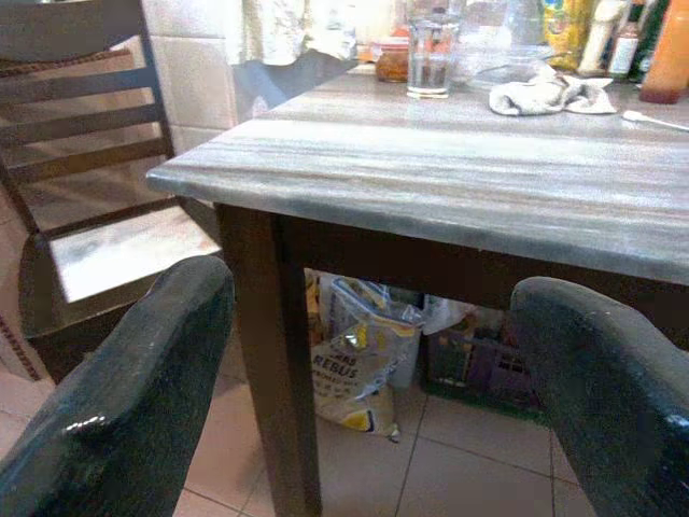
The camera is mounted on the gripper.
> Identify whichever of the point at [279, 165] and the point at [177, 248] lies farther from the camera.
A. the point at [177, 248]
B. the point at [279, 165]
A.
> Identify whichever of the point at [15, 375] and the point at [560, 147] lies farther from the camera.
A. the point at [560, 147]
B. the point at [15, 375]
B.
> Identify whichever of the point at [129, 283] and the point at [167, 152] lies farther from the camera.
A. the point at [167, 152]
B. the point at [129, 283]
A.
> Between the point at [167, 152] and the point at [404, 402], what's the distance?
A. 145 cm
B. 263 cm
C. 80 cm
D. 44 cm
C.
